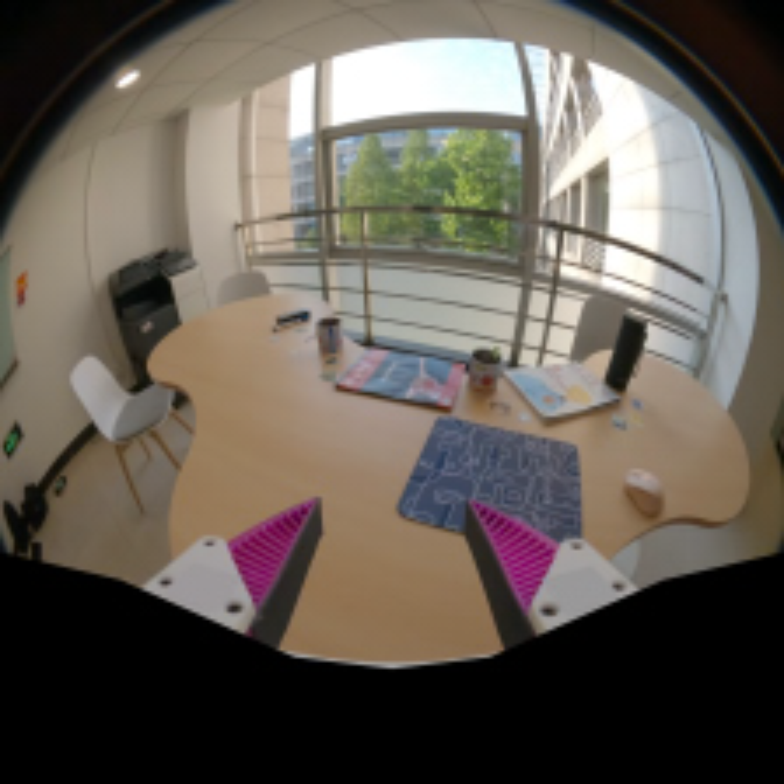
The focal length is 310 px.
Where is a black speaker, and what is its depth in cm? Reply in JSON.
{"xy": [624, 351], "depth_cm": 64.6}
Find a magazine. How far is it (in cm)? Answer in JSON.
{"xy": [561, 390], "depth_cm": 68.2}
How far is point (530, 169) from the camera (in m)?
1.316
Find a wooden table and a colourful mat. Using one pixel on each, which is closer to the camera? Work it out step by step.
Wooden table: at (246, 439), depth ≈ 57.8 cm
Colourful mat: at (397, 376), depth ≈ 75.5 cm
Comparison: 57.8 < 75.5
Closer: wooden table
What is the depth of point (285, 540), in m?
0.105
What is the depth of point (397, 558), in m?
0.380
